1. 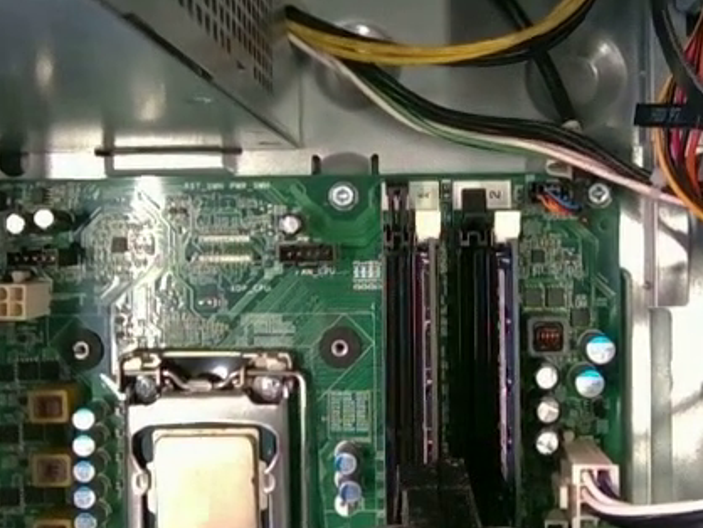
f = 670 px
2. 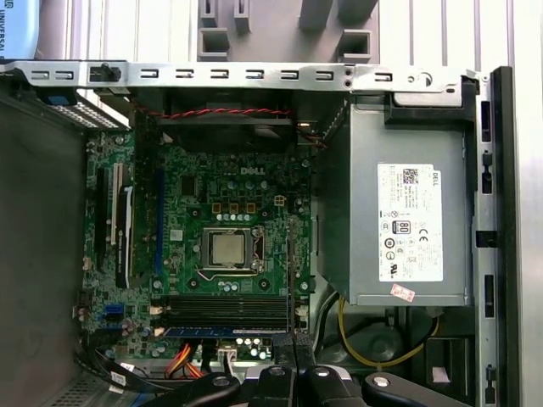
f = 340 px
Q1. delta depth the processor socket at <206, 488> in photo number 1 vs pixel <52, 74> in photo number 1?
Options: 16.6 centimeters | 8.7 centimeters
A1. 8.7 centimeters

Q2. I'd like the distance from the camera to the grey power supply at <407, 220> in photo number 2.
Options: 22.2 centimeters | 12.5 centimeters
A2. 22.2 centimeters

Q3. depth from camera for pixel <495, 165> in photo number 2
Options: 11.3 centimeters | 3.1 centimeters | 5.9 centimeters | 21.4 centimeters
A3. 21.4 centimeters

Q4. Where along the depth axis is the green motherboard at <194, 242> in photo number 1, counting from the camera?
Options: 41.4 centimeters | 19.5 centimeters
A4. 19.5 centimeters

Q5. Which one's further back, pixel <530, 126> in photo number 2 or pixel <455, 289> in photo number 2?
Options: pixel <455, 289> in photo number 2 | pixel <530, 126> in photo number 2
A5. pixel <530, 126> in photo number 2

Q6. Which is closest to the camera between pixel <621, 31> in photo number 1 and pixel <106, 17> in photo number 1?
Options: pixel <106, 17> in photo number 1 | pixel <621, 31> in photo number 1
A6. pixel <106, 17> in photo number 1

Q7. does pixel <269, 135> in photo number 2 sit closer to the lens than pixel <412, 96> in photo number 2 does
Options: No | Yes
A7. No

